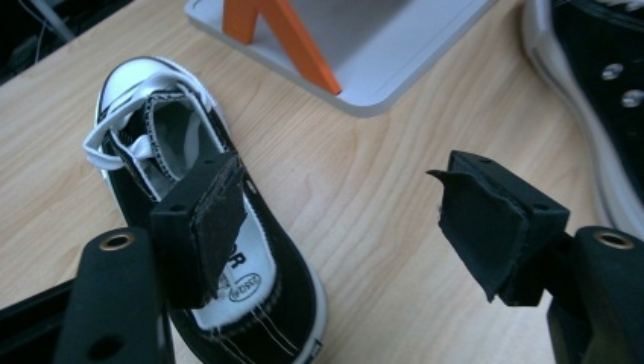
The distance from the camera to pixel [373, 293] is 0.180 m.
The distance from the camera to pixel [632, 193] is 0.156 m.
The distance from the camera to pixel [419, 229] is 0.193 m.
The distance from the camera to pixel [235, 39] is 0.297 m.
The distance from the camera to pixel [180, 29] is 0.335 m.
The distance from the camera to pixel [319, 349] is 0.158 m.
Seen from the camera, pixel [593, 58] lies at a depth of 0.186 m.
